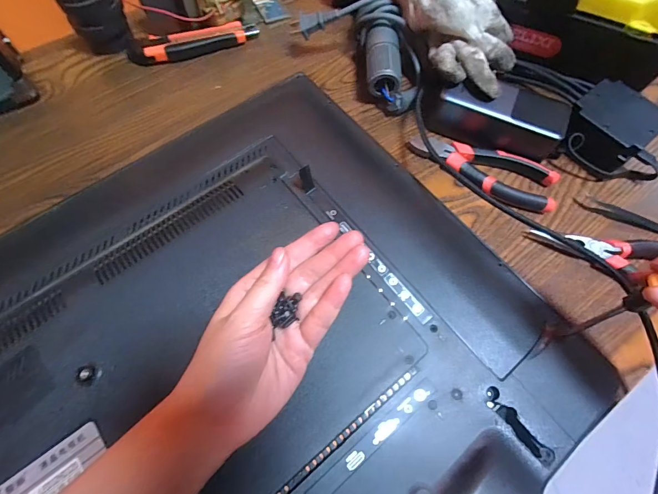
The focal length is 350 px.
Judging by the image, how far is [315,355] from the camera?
0.24 m

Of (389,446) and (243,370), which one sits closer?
(243,370)

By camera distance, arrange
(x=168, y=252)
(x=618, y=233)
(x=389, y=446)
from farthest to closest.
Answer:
(x=618, y=233)
(x=168, y=252)
(x=389, y=446)

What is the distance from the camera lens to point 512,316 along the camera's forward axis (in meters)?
0.29

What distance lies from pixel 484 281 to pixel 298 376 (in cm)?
18.2

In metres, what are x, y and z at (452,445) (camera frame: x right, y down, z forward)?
(0.085, 0.136, 0.240)

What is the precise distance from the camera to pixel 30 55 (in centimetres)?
40.0

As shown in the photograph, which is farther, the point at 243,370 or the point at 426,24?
the point at 426,24

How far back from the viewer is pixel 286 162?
317 millimetres

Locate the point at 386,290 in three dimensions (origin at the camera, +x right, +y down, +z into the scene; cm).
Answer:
(4.6, 3.5, 28.2)

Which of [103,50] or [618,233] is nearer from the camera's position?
[618,233]

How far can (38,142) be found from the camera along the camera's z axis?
0.37 metres

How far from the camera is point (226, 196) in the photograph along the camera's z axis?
28.5 centimetres

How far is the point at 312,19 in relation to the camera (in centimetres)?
39.4

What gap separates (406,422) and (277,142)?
261 millimetres

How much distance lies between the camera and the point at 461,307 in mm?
280

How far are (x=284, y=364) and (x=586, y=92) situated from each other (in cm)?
41.0

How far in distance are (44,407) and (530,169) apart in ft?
1.52

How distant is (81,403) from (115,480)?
2.81 inches

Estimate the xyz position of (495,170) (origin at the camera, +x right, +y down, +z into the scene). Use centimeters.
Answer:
(18.3, -8.5, 38.5)

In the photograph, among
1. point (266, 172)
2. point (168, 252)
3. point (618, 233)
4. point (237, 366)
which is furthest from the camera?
point (618, 233)

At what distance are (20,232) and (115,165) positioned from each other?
0.331 ft

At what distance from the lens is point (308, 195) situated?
30.4cm
